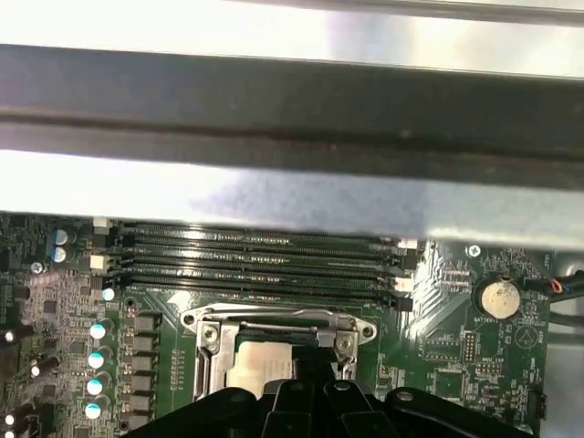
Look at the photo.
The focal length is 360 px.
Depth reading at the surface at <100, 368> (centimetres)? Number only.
19.2
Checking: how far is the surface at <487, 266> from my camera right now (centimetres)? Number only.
19.2
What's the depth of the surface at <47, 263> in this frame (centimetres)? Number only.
19.3
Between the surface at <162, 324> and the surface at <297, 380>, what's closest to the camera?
surface at <297, 380>
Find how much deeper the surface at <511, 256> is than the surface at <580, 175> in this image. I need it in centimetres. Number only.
15.1
